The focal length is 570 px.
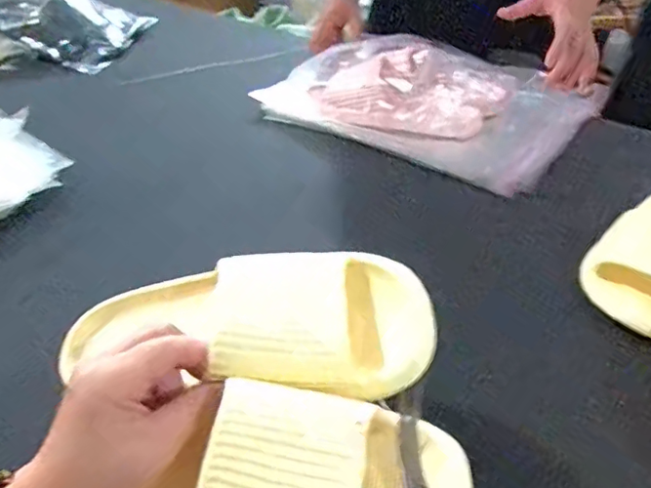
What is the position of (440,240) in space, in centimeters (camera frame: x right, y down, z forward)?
(13.4, -0.4, 66.0)

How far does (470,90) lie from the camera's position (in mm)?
661

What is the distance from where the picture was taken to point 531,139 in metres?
0.734

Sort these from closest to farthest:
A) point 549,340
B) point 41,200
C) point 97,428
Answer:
point 97,428 < point 549,340 < point 41,200

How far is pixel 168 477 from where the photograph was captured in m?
0.307

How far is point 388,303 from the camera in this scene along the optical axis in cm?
35.1

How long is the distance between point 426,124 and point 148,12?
27.50 inches

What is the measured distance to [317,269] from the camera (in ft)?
1.201

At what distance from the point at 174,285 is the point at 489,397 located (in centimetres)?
32.5

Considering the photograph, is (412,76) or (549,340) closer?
(549,340)

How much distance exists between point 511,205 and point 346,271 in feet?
1.170

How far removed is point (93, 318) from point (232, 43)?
939 millimetres

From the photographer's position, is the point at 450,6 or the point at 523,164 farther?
the point at 450,6

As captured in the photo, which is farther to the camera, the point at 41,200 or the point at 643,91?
the point at 643,91

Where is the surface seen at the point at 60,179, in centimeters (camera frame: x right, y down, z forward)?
(-30.4, -7.4, 65.1)

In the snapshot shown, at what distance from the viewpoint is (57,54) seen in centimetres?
93.1

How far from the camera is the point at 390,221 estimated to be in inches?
27.47

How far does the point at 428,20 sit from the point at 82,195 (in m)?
0.690

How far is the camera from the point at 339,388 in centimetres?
32.3

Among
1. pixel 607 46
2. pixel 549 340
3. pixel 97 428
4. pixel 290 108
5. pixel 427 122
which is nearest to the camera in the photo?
pixel 97 428

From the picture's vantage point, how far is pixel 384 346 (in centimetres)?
34.0

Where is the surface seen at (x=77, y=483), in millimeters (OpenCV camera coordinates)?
(-124, 120, 284)

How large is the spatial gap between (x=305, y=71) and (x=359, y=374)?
63.5 cm
